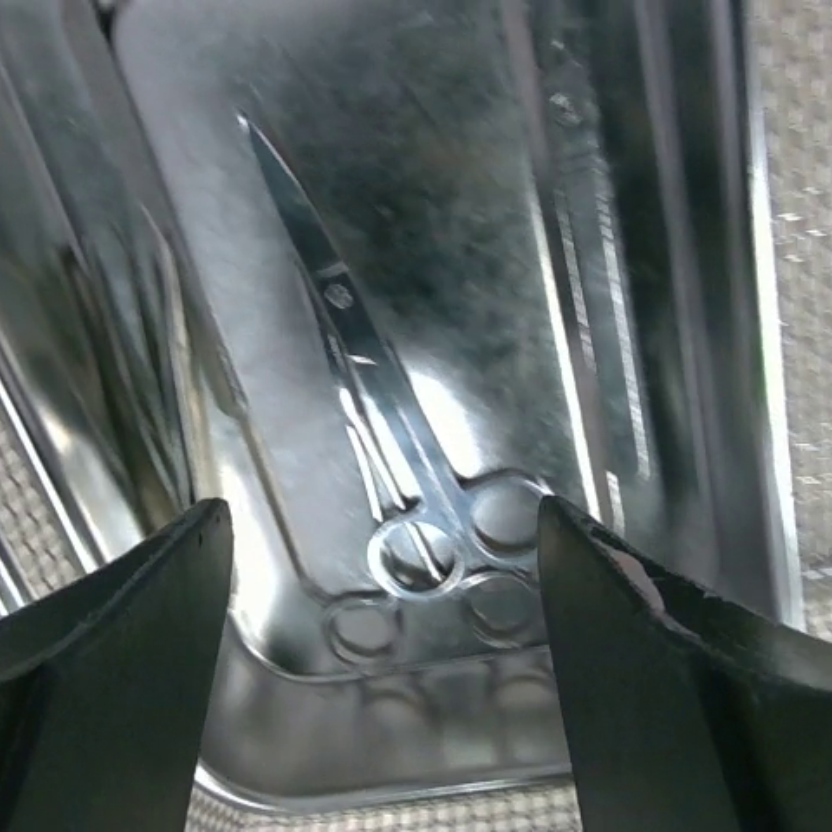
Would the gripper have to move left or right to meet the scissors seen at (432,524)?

right

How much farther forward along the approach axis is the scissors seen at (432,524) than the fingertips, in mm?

around 32 mm

